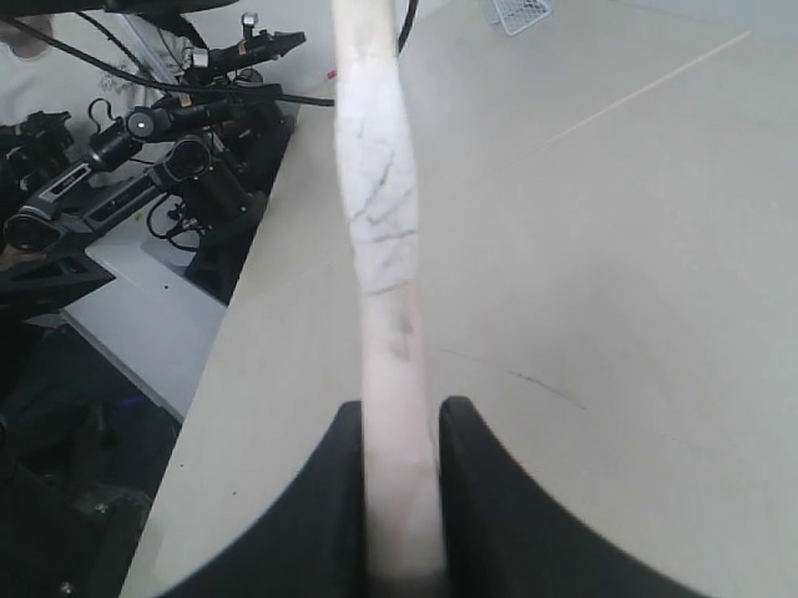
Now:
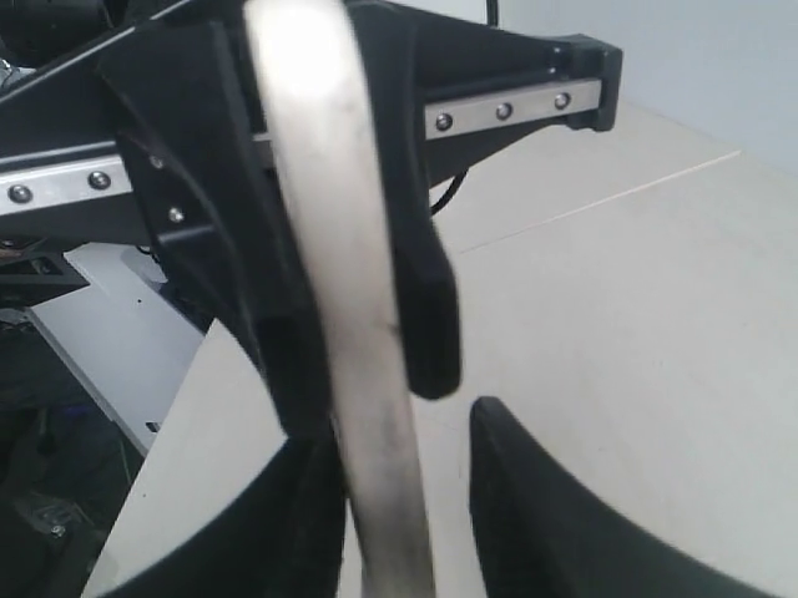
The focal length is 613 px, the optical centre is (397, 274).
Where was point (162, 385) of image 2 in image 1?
[202, 366]
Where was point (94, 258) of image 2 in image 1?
[115, 252]
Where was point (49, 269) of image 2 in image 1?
[75, 269]
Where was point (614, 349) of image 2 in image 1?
[629, 255]
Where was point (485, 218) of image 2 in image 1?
[488, 148]
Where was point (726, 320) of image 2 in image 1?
[745, 207]
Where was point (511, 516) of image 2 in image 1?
on the gripper
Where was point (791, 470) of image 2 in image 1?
out of view
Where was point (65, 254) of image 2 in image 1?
[86, 250]
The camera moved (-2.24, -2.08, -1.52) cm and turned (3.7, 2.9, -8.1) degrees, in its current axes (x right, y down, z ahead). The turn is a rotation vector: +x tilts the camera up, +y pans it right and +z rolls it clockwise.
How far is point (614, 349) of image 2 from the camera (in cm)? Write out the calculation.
In image 1: (629, 255)
Lens distortion: small
Corrected for the turn = (629, 255) rotated by (-3.7, -2.9, 8.1) degrees = (592, 325)
Disparity in y = 325 - 349 = -24 px
Pixels from centre = 325 - 274 = 51 px
Depth = (focal length * move down - pixels from centre * move ahead) / disparity = (613 * (-2.08) - 51 * (-1.52)) / (-24) = (-1275.04 - (-77.52)) / (-24) = -1197.52 / (-24) = 49.9 cm
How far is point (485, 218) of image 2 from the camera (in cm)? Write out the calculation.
In image 1: (488, 148)
Lens distortion: small
Corrected for the turn = (488, 148) rotated by (-3.7, -2.9, 8.1) degrees = (470, 201)
Disparity in y = 201 - 218 = -17 px
Pixels from centre = 201 - 274 = -73 px
Depth = (focal length * move down - pixels from centre * move ahead) / disparity = (613 * (-2.08) - (-73) * (-1.52)) / (-17) = (-1275.04 - 110.96) / (-17) = -1386 / (-17) = 81.5 cm
